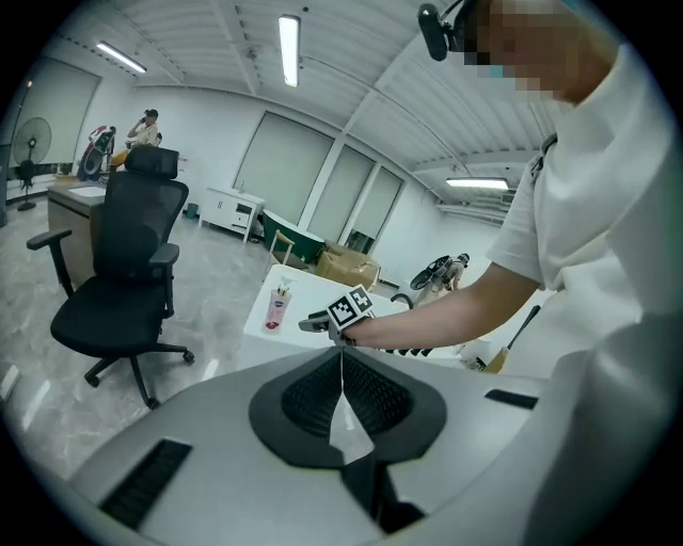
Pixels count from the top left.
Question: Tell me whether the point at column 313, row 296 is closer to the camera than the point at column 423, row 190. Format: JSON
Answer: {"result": true}

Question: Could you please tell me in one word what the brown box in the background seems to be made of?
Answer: Cardboard

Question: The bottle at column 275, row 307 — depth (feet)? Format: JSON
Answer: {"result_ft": 1.7}

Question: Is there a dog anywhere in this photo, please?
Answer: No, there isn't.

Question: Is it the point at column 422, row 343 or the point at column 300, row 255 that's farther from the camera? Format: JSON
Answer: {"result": "point at column 300, row 255"}

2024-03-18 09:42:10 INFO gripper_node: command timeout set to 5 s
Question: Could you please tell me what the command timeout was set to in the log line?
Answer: The command timeout was set to 5 s.

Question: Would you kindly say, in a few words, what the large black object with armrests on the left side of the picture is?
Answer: An office chair

